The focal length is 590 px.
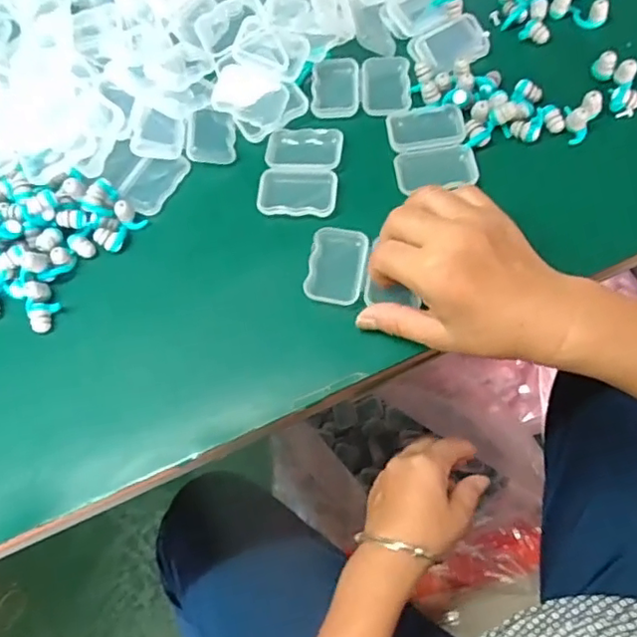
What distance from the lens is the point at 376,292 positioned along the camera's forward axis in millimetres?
386

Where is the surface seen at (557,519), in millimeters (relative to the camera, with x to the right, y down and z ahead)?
(214, 179, 532)

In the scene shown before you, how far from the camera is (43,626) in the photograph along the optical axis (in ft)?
3.333

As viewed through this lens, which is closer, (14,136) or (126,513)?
(14,136)

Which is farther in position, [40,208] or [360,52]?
[360,52]

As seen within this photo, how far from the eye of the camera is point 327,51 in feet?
1.567

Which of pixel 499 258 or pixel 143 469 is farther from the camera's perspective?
pixel 143 469

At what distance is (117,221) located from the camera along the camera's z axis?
16.87 inches

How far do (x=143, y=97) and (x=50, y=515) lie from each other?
11.96 inches

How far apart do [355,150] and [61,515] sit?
31.4 centimetres

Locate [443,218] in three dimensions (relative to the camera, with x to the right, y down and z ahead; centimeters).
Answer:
(7.2, -5.8, 34.3)

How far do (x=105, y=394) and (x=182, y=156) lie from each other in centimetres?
18.4

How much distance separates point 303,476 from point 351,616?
0.466 m

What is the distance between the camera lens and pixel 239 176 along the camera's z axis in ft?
1.466

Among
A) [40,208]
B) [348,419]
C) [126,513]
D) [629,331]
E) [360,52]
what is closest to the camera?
[629,331]

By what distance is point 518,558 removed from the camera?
54.4 centimetres

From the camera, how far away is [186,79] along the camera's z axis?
0.458m

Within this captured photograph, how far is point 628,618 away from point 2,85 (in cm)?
59.1

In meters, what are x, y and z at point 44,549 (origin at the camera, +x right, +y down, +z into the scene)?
(-0.483, 0.408, 1.047)

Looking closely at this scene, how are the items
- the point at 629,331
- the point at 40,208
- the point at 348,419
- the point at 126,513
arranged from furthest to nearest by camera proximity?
1. the point at 126,513
2. the point at 348,419
3. the point at 40,208
4. the point at 629,331

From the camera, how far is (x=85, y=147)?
0.446 metres

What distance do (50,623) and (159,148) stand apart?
36.78 inches

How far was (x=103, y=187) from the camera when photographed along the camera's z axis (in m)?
0.429
